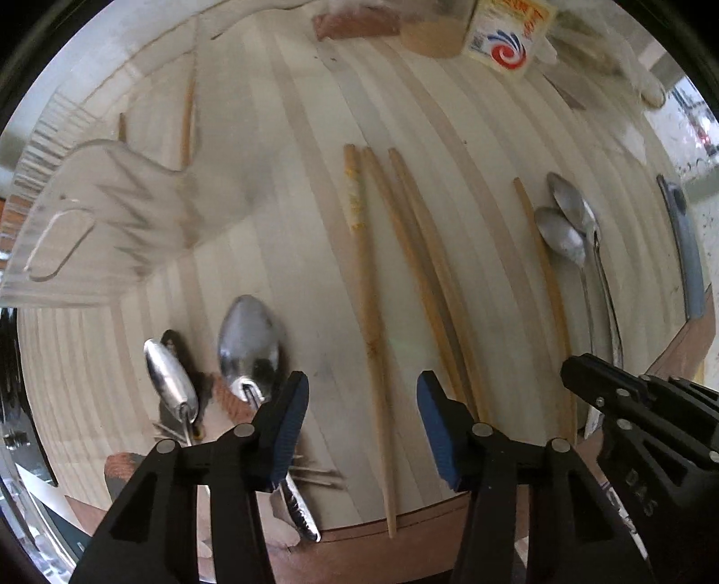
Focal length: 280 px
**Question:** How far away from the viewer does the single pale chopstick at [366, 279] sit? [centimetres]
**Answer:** 13.8 cm

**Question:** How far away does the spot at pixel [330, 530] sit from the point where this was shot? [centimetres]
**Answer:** 12.9 cm

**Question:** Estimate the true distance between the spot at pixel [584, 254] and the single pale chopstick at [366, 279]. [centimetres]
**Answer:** 14.0 cm

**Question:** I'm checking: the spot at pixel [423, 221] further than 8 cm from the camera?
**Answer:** yes

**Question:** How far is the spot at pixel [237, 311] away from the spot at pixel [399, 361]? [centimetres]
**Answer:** 9.0 cm

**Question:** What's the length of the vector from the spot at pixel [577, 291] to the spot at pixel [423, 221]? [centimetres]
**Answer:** 10.8 cm

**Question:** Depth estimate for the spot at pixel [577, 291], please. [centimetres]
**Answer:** 13.3 cm

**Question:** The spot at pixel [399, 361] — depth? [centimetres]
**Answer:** 13.5 cm

